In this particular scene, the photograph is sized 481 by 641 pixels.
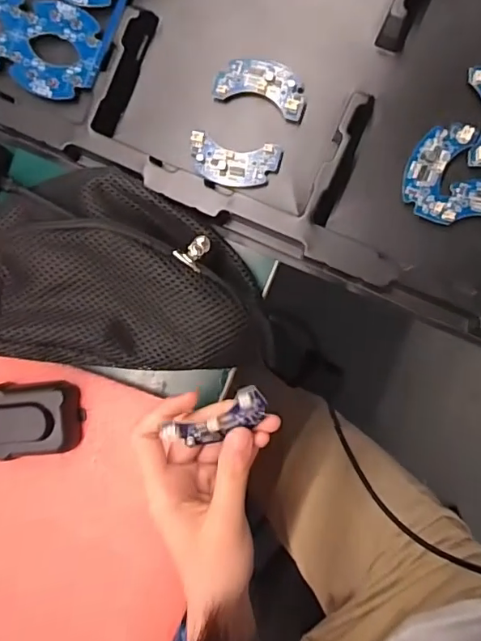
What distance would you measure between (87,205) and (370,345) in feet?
2.816

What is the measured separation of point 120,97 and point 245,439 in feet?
0.846

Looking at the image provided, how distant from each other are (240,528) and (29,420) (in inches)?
6.35

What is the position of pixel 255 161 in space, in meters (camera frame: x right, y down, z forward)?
(0.010, -0.111, 0.355)

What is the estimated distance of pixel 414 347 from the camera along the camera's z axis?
101.4 cm

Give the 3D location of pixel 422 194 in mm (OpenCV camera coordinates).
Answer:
(121, -84, 341)

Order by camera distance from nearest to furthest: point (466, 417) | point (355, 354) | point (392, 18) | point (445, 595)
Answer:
point (392, 18) < point (445, 595) < point (466, 417) < point (355, 354)

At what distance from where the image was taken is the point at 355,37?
353 mm

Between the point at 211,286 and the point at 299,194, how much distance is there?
0.093 meters

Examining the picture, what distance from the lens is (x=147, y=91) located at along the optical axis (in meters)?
0.371

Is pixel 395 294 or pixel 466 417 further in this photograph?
pixel 466 417

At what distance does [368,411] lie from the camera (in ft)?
3.692

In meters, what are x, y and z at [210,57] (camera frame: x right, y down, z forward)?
(-0.021, -0.190, 0.368)

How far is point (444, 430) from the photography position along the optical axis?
985 mm

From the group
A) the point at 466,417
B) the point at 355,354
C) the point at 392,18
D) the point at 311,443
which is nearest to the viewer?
the point at 392,18

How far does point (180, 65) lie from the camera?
37.0 centimetres

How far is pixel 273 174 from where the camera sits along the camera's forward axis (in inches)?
14.11

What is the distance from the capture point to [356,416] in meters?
1.138

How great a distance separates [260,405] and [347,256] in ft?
0.371

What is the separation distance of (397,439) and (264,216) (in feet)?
2.816

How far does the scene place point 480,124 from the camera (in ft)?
1.106

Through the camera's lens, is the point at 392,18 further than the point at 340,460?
No
